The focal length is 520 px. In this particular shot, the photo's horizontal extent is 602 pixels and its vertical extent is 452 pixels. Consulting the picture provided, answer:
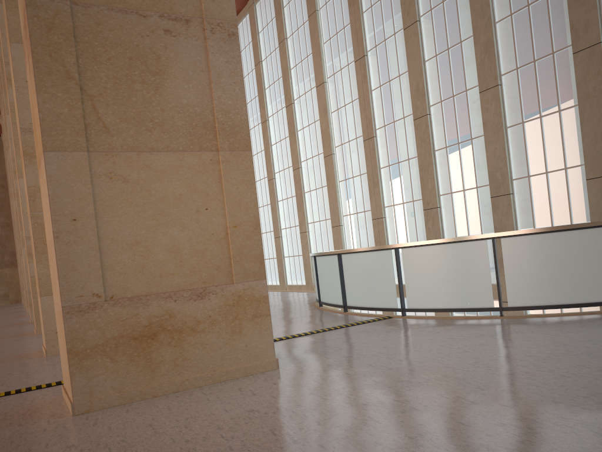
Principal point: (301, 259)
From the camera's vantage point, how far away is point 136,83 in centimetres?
754

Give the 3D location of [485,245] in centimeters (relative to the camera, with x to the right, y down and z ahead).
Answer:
(390, -32, 1098)

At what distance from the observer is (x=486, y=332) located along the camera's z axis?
9.46 metres

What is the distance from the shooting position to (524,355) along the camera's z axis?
7.42 meters

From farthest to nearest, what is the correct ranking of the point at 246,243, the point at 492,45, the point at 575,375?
the point at 492,45 > the point at 246,243 > the point at 575,375

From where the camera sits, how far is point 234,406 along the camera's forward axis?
6460 mm

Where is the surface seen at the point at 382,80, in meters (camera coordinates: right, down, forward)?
(3.40, -7.48, 21.75)

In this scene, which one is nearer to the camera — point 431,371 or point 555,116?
point 431,371

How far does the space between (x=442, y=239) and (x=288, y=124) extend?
749 inches

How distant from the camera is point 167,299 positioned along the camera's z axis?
759 cm

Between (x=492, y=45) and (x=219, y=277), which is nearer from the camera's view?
(x=219, y=277)

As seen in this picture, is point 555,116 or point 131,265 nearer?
point 131,265

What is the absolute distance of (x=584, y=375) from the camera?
6.10m

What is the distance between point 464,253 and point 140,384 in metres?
7.26

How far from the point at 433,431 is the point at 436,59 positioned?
17082 millimetres

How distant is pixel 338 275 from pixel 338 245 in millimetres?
10915

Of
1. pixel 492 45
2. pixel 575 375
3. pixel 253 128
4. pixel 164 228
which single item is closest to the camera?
pixel 575 375

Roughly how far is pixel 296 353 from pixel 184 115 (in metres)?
4.53

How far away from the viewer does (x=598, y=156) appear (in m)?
14.1

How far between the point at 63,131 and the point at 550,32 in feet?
46.0

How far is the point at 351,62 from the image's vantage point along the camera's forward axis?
2348 cm

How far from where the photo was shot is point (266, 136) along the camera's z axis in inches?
1231

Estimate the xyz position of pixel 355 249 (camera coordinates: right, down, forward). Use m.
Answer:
(1.45, -0.27, 13.68)
